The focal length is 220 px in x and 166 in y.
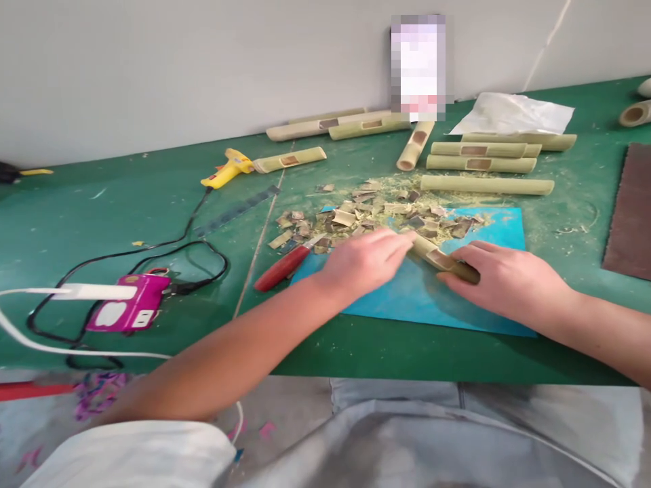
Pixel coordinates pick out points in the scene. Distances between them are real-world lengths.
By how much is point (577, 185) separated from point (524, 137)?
0.122 meters

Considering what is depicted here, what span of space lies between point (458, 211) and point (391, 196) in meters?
0.109

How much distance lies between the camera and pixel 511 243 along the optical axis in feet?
0.733

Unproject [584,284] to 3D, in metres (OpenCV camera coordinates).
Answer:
(0.279, 0.060, 0.175)

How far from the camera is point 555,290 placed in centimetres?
14.0

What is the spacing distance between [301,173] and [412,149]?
0.216m

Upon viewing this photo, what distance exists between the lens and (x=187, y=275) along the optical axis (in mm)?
431

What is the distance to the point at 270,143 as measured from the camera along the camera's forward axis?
550 millimetres

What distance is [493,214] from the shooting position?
0.827ft

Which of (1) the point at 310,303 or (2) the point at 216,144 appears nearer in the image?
(1) the point at 310,303

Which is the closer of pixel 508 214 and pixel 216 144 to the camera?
pixel 508 214

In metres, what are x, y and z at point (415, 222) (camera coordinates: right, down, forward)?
(0.125, -0.040, 0.292)

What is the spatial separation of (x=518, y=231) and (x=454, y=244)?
0.277ft

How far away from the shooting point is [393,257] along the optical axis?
23.2cm

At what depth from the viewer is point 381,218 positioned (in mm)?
322

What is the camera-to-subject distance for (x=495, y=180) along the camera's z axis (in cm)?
25.1

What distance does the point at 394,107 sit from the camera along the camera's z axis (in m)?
0.370

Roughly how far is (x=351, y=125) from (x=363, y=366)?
52.4 centimetres

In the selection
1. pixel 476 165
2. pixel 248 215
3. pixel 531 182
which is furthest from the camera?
pixel 248 215

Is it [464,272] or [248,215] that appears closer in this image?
[464,272]

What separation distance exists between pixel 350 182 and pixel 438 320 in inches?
12.51

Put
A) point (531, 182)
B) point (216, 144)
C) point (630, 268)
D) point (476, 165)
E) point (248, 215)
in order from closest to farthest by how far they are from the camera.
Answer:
point (630, 268) → point (531, 182) → point (476, 165) → point (248, 215) → point (216, 144)

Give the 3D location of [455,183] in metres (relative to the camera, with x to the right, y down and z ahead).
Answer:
(0.182, -0.117, 0.280)
